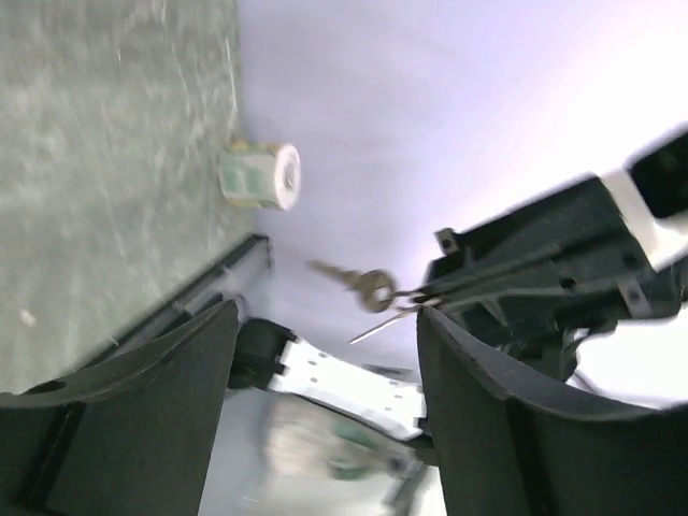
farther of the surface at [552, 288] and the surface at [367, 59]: surface at [367, 59]
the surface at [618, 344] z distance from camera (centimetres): 76.2
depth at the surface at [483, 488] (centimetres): 8.0
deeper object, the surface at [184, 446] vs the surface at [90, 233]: surface at [90, 233]
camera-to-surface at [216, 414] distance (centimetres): 12.8
